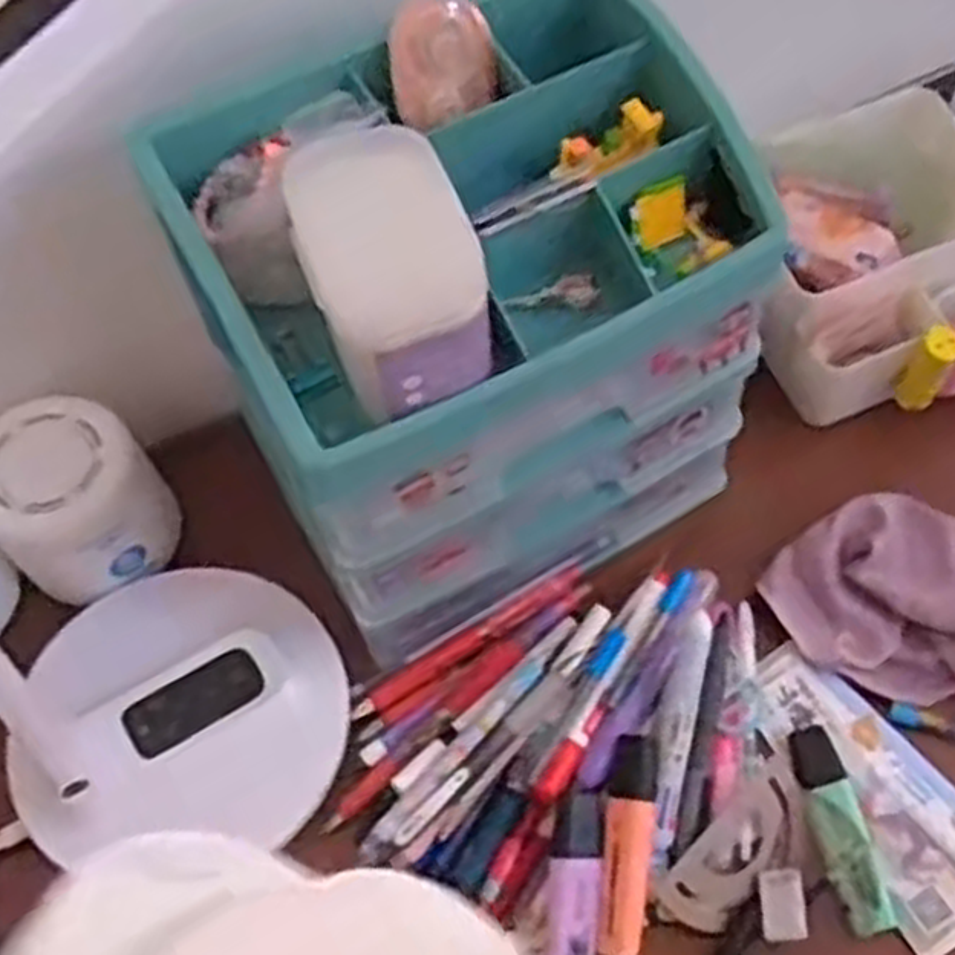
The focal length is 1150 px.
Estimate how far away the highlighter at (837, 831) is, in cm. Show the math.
Opposite edges: (802, 727), (877, 934)
True span: about 11.3 cm
Apparent span = sqrt((877 - 802)^2 + (934 - 727)^2) = 220 px
Distance from the camera = focal length * true span / apparent span = 1150 * 11.3 / 220 = 59.1 cm
